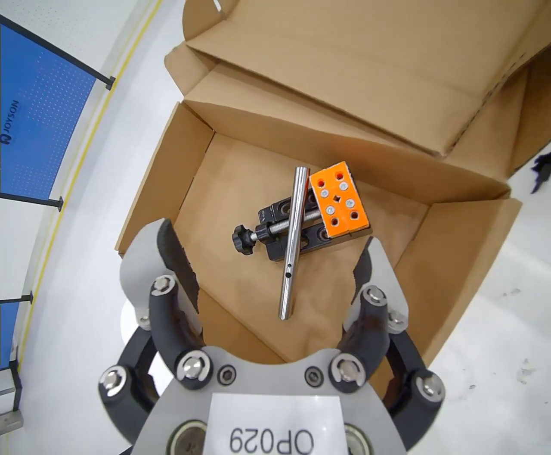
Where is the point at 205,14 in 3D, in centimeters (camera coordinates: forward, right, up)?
(23.7, -7.5, 26.8)

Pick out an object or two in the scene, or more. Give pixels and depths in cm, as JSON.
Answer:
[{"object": "cardboard box", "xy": [206, 172], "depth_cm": 29.3}, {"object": "orange block", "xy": [340, 198], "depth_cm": 16.0}, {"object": "black vise", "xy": [271, 249], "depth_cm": 21.5}, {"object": "steel rod", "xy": [292, 241], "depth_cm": 18.8}]

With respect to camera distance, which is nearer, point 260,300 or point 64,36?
point 260,300

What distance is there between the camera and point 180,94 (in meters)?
1.361

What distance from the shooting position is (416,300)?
13.6 cm

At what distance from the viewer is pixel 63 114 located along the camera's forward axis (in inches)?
69.03

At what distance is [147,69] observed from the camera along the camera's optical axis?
5.174 ft

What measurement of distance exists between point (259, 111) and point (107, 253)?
184.7 cm

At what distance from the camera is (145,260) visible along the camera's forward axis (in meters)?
0.087

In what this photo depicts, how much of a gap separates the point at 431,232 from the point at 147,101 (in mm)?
1976

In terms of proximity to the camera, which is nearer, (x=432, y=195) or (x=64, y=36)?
(x=432, y=195)

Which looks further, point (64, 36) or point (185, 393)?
point (64, 36)

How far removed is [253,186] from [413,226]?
6.91 inches

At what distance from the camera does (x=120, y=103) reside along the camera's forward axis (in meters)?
1.696

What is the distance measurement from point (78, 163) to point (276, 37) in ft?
8.361

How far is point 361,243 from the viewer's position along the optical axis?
19.8cm

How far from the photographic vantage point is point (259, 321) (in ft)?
0.754

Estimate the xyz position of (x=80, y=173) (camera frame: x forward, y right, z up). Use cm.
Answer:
(187.6, -177.8, 54.6)
